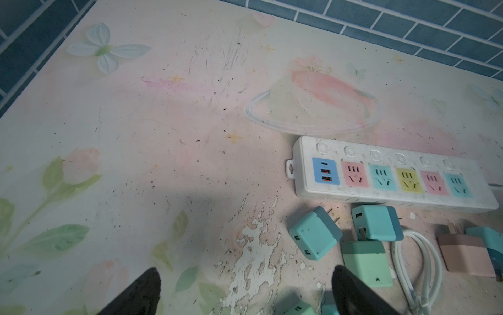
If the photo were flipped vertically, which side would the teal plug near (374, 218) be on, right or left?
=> right
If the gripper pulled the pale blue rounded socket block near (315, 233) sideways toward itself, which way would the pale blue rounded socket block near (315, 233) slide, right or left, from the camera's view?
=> left
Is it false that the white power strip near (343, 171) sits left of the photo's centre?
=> yes
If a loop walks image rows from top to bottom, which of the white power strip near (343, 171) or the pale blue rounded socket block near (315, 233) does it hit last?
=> the pale blue rounded socket block
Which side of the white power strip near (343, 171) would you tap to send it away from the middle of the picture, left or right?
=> left
